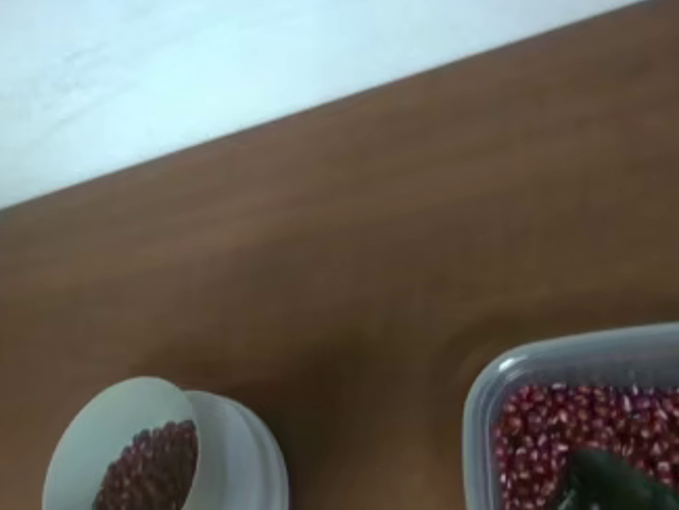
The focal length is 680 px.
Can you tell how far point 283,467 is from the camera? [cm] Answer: 43.7 cm.
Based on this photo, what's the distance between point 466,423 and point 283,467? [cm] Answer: 14.5 cm.
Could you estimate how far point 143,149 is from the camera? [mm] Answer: 712 mm.
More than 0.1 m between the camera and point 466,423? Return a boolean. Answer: True
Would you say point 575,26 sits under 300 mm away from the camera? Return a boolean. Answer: False
